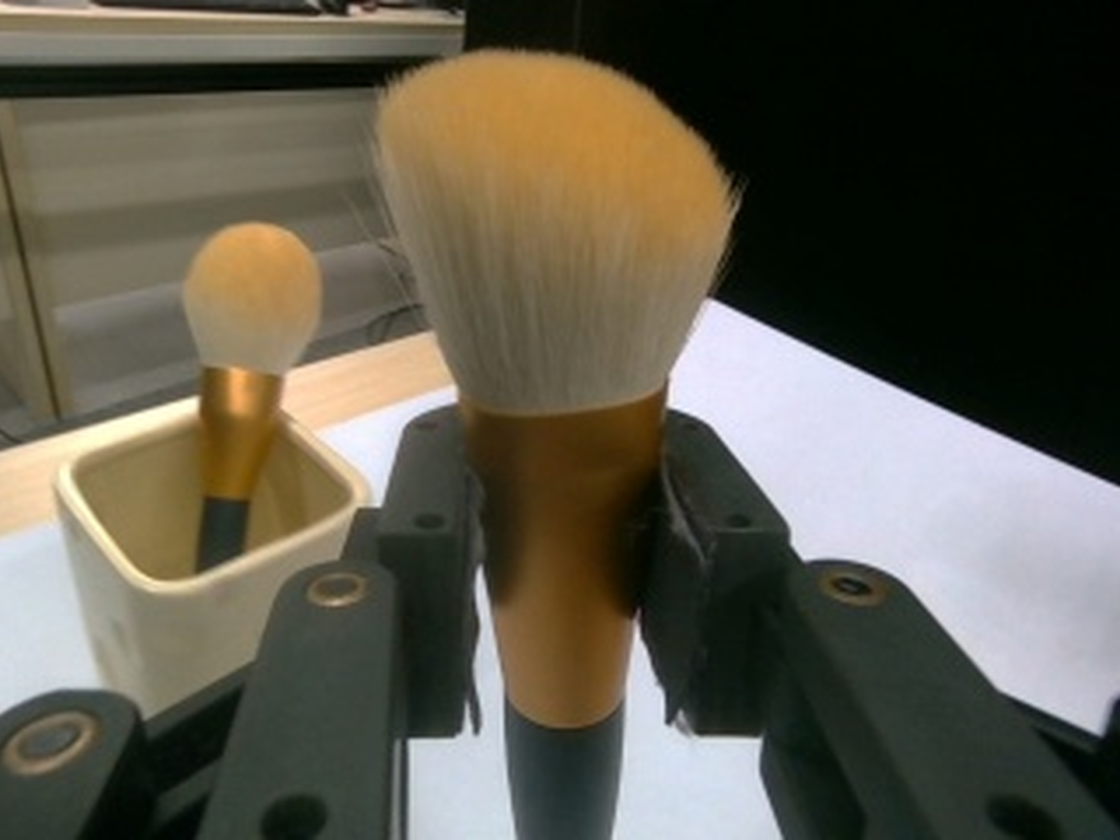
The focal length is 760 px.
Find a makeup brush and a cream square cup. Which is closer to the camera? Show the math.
Makeup brush: pixel (250, 292), depth ≈ 25.2 cm
Cream square cup: pixel (173, 621), depth ≈ 21.3 cm
Depths: 21.3 < 25.2
Closer: cream square cup
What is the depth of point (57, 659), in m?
0.309
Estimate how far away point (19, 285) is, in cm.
133.8
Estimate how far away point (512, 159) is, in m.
0.072
